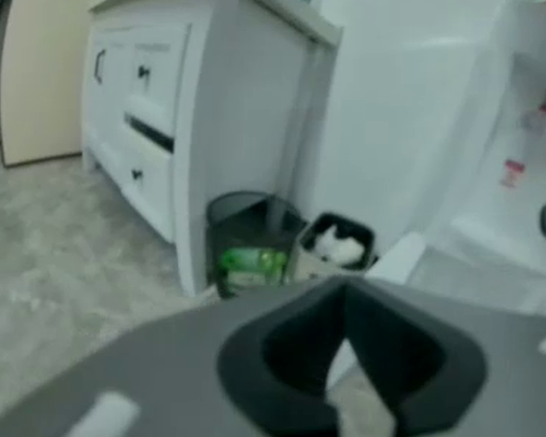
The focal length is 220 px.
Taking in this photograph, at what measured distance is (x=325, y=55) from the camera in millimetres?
574

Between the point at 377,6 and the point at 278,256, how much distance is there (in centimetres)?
79.6

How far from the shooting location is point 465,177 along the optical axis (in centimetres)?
24.1

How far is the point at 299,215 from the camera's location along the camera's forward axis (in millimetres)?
858

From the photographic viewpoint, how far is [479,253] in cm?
25.6

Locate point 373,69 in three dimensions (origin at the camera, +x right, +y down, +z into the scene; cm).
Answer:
(27.7, -43.9, 51.1)

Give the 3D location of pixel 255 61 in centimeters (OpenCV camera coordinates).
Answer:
(-6.1, -35.1, 44.0)

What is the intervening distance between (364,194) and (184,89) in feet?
1.896

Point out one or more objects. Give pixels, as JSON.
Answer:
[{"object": "door", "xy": [91, 12]}]

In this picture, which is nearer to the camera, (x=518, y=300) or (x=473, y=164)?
(x=473, y=164)

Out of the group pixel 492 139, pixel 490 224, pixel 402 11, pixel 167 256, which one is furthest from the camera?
pixel 167 256

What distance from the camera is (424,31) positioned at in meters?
0.377

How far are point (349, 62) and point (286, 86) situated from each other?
0.716 feet

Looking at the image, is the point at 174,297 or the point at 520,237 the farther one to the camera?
the point at 174,297

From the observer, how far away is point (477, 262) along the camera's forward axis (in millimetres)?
263

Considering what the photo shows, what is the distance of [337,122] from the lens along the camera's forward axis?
2.106ft

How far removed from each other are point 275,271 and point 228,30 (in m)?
0.561

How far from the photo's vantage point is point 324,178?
0.743m
